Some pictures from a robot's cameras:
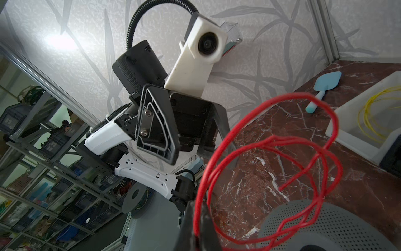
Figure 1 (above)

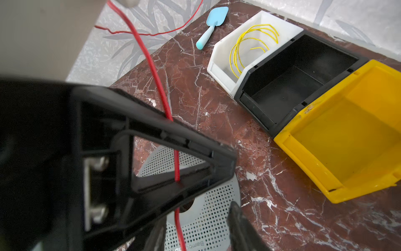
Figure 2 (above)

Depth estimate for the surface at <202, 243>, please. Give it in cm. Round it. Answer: 21
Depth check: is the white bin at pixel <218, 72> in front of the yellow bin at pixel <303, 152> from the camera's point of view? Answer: nope
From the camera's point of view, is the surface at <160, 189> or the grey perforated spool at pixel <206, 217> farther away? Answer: grey perforated spool at pixel <206, 217>
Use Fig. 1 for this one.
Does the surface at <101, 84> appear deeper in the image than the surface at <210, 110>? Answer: yep
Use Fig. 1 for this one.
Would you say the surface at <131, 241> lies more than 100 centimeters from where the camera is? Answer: nope
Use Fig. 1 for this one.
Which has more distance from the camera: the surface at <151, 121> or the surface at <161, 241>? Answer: surface at <161, 241>
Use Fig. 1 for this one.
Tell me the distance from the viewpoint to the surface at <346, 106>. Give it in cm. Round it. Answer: 35
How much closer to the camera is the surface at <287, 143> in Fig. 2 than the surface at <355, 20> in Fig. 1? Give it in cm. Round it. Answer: 24
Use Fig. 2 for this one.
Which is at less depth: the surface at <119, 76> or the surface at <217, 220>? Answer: surface at <217, 220>
